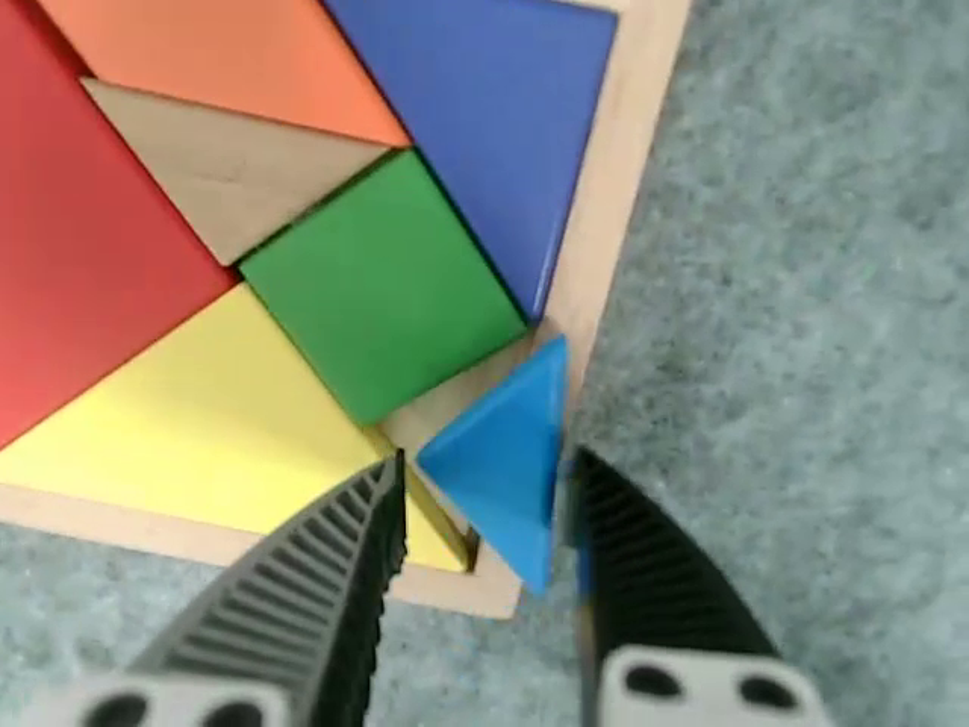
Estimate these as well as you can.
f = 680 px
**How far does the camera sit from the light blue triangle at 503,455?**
11.7 centimeters.

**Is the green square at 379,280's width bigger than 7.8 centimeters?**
No.

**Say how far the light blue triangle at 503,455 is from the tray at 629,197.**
4.7 centimeters.

